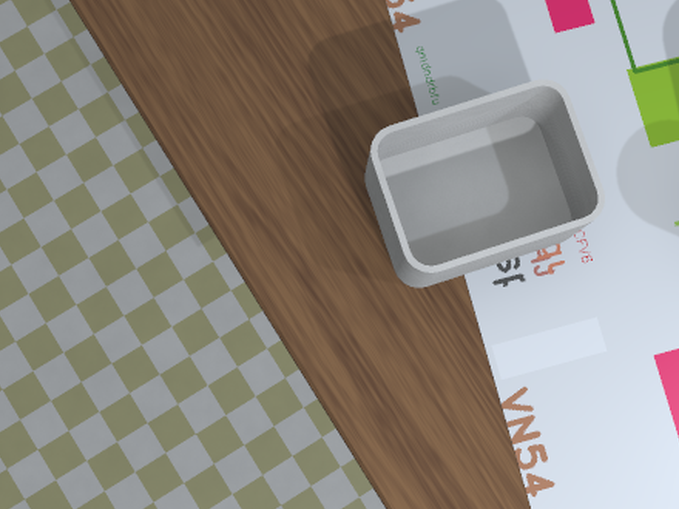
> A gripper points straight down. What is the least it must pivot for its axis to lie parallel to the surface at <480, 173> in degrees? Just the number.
90
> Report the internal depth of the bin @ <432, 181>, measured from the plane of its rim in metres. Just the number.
0.05
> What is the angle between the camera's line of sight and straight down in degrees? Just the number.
9
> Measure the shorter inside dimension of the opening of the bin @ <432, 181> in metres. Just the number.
0.07
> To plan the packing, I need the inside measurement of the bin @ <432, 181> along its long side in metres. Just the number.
0.09
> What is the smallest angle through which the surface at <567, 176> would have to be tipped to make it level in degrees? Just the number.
90
